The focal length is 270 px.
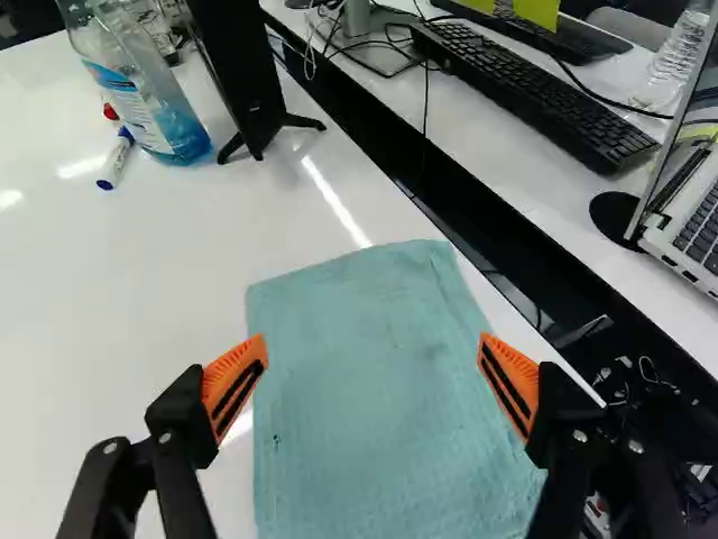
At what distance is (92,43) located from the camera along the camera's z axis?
242 mm

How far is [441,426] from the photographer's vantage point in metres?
0.191

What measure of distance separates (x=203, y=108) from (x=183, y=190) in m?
0.189

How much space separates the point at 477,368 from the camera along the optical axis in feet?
0.697

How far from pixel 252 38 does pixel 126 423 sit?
33.8cm

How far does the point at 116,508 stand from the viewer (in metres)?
0.087

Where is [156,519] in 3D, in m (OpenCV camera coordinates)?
(-0.143, 0.160, 0.173)

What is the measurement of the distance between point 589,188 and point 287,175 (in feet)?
1.224

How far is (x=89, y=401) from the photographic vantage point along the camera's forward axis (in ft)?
0.690

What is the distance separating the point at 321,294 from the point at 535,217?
9.90 inches

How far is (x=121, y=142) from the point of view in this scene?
0.360 metres

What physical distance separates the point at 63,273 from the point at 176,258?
0.118m

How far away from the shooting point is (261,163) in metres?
0.354

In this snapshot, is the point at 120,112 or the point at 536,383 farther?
the point at 120,112

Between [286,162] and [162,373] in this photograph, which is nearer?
[162,373]

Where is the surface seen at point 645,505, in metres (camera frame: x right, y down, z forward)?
(0.086, 0.070, 0.080)

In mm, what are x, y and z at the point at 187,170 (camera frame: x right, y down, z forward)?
(-238, -144, 348)

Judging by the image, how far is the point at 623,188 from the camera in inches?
12.78

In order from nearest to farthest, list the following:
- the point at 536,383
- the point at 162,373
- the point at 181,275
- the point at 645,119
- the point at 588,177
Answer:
the point at 536,383 → the point at 162,373 → the point at 181,275 → the point at 588,177 → the point at 645,119

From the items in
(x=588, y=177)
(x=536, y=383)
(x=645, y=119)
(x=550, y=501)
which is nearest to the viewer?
(x=550, y=501)

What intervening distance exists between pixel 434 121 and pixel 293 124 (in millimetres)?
201

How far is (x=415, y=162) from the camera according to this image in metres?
0.397
